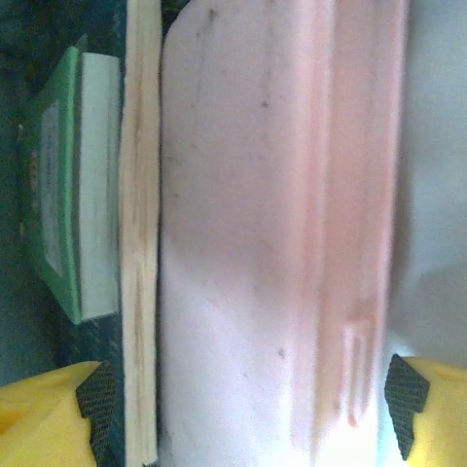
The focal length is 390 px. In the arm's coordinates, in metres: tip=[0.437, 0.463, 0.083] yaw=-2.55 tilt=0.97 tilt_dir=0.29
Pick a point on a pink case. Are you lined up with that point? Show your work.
Pink case: at (282, 89)
Where the gripper would land if it went straight down: (260, 375)
Offset right in the picture ≈ 0.003 m
Offset up in the picture ≈ 0.067 m
Picture right, in the arm's axes = (cos(yaw), sin(yaw)) = (cos(-2.55), sin(-2.55)) = (-0.830, -0.558)
Picture up, in the arm's axes = (-sin(yaw), cos(yaw)) = (0.558, -0.830)
Move = offset right * picture right + offset up * picture up = 0.003 * (-0.830, -0.558) + 0.067 * (0.558, -0.830) = (0.035, -0.057) m
Goal = tip + move = (0.437, 0.463) + (0.035, -0.057) = (0.472, 0.406) m
Length of the move = sqrt(0.035^2 + (-0.057)^2) = 0.067 m
Lined up (within 0.02 m)? 0.067 >= 0.02, so no
